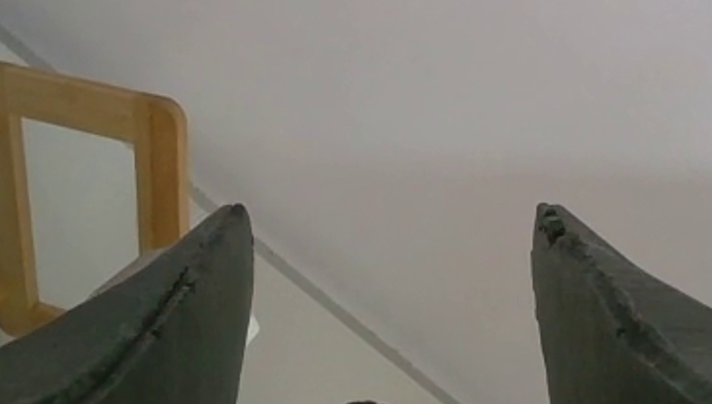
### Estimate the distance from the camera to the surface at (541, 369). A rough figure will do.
96cm

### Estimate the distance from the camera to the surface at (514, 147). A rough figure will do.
76cm

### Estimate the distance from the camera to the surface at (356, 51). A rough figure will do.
72cm

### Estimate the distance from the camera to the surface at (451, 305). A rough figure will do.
91cm

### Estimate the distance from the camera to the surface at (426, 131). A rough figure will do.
77cm

